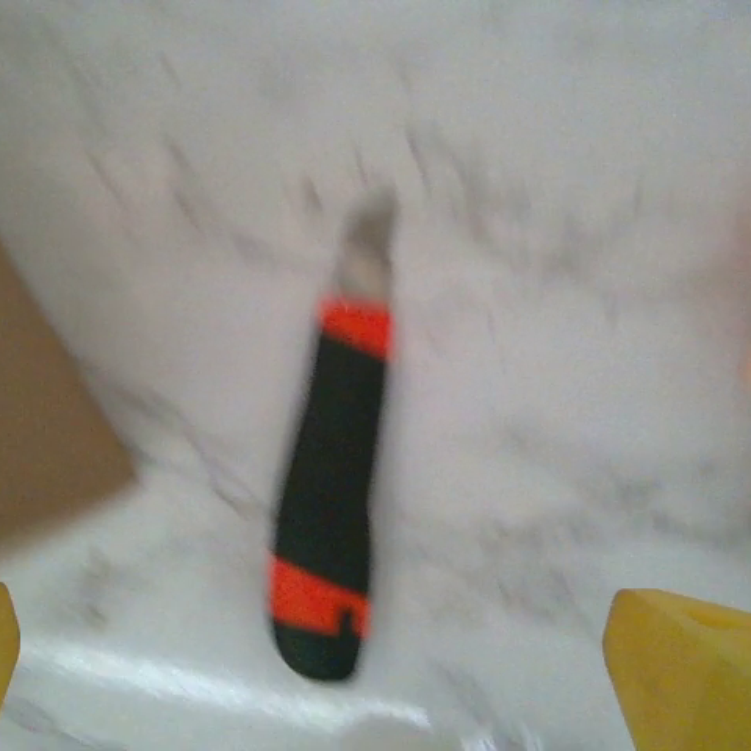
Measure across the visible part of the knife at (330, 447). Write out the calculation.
Real size ≈ 18.1 cm
Opposite edges: (312, 678), (350, 216)
Size in pixels = √((350 − 312)² + (678 − 216)²) = 464 px
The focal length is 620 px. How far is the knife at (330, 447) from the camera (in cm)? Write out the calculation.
Depth = focal length × real size / size in pixels = 620 × 18.1 / 464 = 24.2 cm
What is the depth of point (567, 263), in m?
0.244
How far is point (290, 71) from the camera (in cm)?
25.9
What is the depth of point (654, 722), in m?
0.083
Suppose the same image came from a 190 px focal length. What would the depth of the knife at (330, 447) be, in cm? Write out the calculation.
Depth = focal length × real size / size in pixels = 190 × 18.1 / 464 = 7.4 cm
